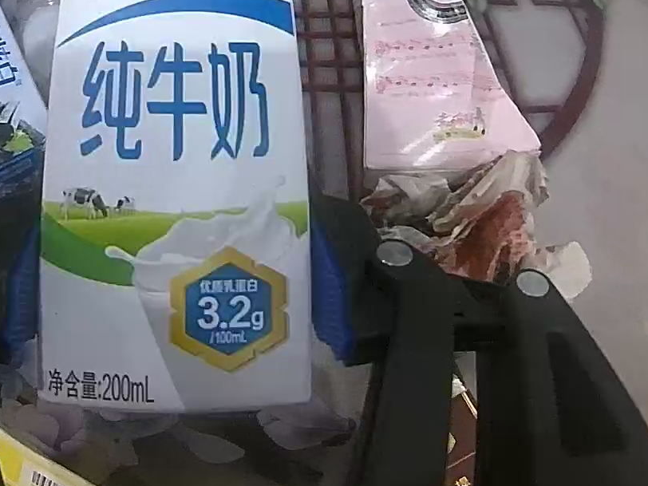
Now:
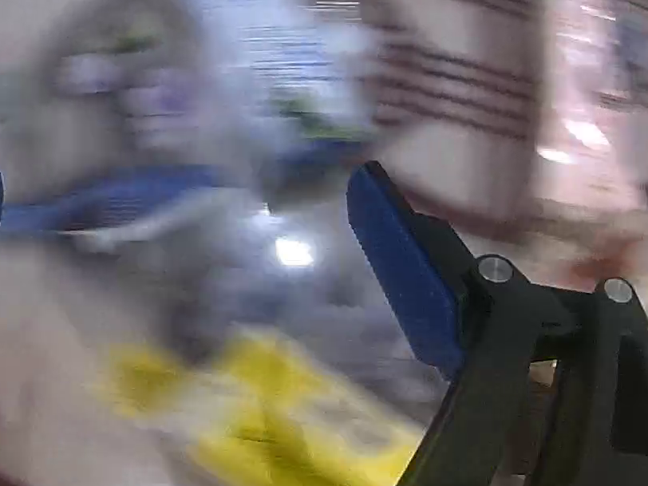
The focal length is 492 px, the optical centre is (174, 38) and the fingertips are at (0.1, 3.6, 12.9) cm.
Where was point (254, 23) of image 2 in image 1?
out of view
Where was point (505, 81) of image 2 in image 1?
[318, 23]
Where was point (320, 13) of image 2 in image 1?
[31, 4]
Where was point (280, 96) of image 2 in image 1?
out of view
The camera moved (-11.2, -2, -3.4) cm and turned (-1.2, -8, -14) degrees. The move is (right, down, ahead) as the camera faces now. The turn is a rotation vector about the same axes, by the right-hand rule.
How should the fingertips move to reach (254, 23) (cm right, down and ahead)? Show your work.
Match in image 1: out of view, so can't triangulate
Depth by eye ≈ 25.9 cm
Right of the camera = (x - centre x) × depth / focal length = (254 - 174) × 25.9 / 492 = 4.2 cm
Down from the camera = (y - centre y) × depth / focal length = (23 - 38) × 25.9 / 492 = -0.8 cm
Offset = (right, down, depth) - fingertips = (4.2, -0.8, 25.9) - (0.1, 3.6, 12.9) = (4.1, -4.4, 13.0) cm
Would closing now pinch that exact spot? no
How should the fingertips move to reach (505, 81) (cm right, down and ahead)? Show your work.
Match in image 1: (318, 23)
Lens distortion: too large to triangulate
Depth by eye ≈ 26.7 cm
Right of the camera ≈ 21.6 cm
Down from the camera ≈ 2.8 cm
Offset = (right, down, depth) - fingertips = (21.6, 2.8, 26.7) - (0.1, 3.6, 12.9) = (21.5, -0.8, 13.8) cm
Would closing now pinch that exact spot? no
